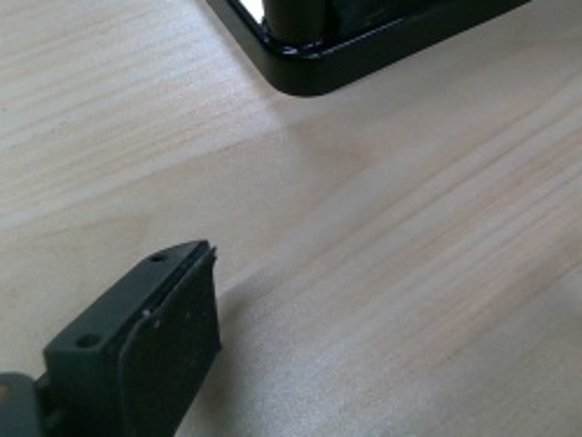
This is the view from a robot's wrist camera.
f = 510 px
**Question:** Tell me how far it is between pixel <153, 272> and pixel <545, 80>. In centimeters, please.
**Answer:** 11 centimetres

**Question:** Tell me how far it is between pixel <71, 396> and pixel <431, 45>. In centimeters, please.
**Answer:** 12 centimetres

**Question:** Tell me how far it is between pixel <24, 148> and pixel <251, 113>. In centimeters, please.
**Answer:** 6 centimetres

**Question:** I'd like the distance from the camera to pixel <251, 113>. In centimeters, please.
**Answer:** 14 centimetres

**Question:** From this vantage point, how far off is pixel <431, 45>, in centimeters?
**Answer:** 14 centimetres

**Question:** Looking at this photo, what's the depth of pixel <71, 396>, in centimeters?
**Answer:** 6 centimetres

